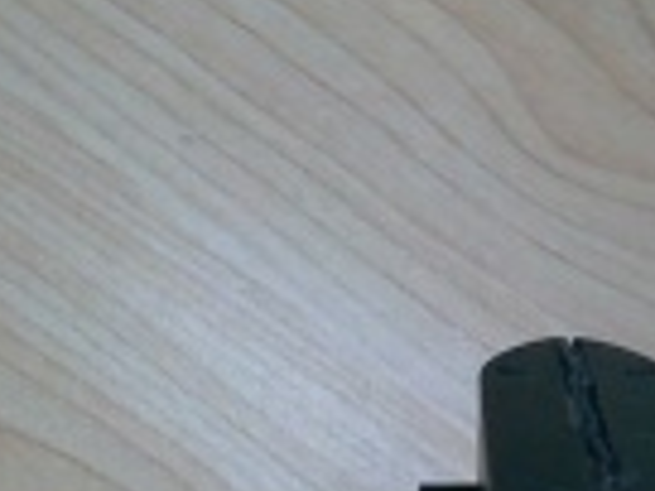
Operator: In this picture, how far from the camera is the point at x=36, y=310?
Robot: around 16.9 cm
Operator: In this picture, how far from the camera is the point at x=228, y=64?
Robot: around 19.0 cm
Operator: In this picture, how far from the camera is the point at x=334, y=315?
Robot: around 15.7 cm
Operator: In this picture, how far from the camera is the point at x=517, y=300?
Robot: around 15.2 cm
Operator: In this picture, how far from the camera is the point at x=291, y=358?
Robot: around 15.5 cm
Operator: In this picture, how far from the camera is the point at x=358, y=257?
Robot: around 16.2 cm
